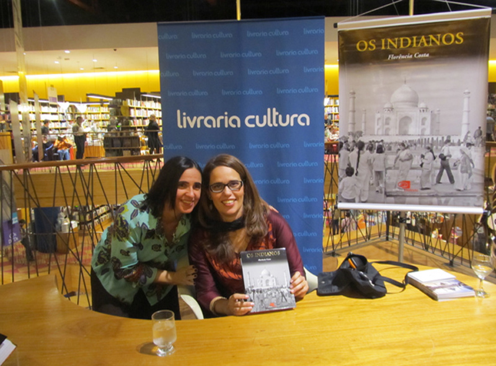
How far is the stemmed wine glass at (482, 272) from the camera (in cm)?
164.3
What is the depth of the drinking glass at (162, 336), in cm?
124.8
